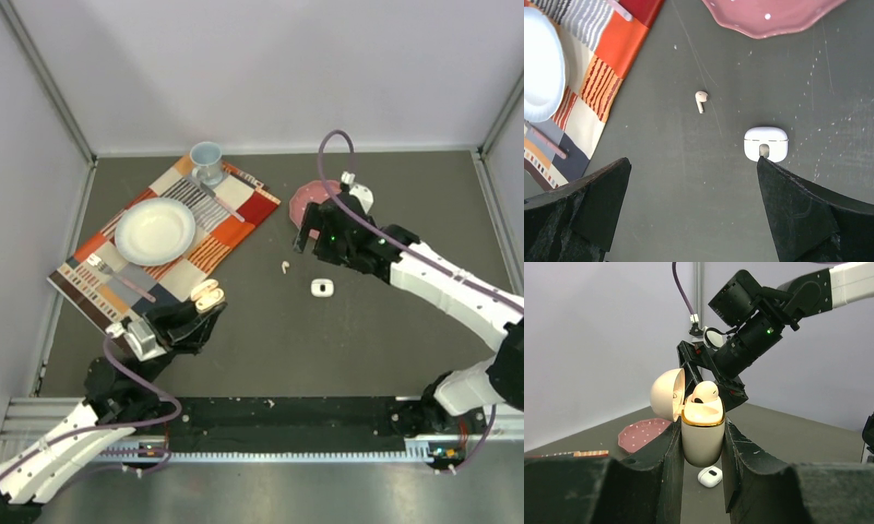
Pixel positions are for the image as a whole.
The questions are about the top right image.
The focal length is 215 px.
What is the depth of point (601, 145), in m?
0.409
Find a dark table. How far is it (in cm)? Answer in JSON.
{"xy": [660, 164], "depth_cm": 36.1}
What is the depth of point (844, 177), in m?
0.256
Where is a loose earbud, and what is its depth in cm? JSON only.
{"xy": [701, 101], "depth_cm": 30.6}
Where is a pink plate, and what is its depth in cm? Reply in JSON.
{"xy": [770, 16], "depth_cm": 25.5}
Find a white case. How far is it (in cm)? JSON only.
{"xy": [766, 141], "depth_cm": 26.4}
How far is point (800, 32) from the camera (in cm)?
25.3
